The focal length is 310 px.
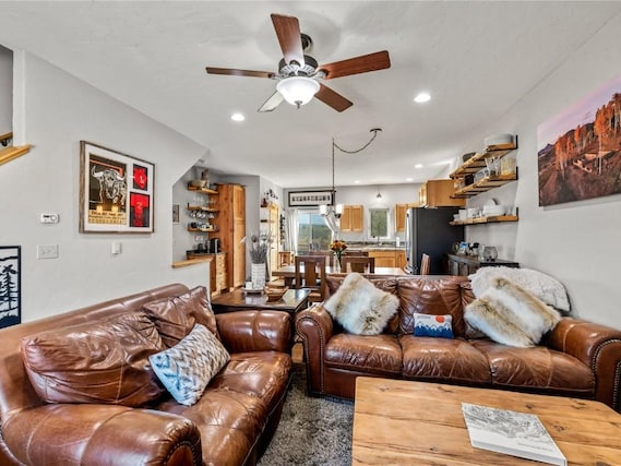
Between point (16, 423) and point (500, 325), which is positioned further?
point (500, 325)

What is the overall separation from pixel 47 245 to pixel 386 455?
9.12 feet

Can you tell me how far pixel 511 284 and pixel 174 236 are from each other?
502cm

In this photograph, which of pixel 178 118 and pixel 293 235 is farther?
pixel 293 235

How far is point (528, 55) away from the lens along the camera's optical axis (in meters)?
2.42

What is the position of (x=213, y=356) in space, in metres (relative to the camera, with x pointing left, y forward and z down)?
(0.57, 1.78, 0.72)

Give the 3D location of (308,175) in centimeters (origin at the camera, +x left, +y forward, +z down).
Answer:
(7, 722, -134)

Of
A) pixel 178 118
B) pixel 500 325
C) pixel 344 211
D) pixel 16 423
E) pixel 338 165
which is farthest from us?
pixel 344 211

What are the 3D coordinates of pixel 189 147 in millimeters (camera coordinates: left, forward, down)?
(1705, 4259, -1189)

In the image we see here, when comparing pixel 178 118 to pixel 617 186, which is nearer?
pixel 617 186

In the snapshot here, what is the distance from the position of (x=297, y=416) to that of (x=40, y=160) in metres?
2.74

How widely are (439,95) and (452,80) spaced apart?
1.02 feet

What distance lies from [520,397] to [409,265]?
362cm

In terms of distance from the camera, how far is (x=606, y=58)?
2.12m

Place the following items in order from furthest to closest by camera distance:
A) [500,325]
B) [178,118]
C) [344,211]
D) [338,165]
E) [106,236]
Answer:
1. [344,211]
2. [338,165]
3. [178,118]
4. [106,236]
5. [500,325]

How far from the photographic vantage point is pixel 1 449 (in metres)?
1.15

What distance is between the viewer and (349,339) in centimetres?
237

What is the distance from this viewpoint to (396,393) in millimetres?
1628

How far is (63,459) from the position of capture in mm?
996

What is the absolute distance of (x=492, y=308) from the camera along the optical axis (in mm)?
2411

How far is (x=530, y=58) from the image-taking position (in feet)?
8.09

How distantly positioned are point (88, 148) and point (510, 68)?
3699 millimetres

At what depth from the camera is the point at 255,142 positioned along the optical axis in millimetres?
4517
